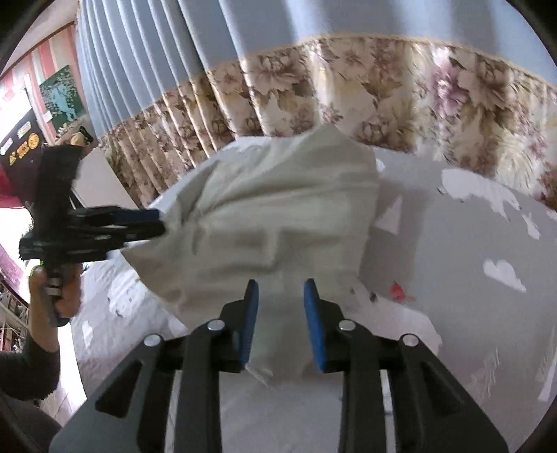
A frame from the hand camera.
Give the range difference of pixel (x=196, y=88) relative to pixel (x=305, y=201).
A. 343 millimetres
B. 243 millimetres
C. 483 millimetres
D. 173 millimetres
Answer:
A
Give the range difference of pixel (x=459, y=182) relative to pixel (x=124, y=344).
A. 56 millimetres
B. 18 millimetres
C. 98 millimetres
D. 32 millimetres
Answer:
A
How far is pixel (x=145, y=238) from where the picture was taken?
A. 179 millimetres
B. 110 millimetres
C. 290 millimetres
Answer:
A
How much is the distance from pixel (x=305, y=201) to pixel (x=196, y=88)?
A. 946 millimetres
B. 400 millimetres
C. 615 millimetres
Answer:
C
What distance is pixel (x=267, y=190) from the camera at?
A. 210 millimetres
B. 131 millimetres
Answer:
A
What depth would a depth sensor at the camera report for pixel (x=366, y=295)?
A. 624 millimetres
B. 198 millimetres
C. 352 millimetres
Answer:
B
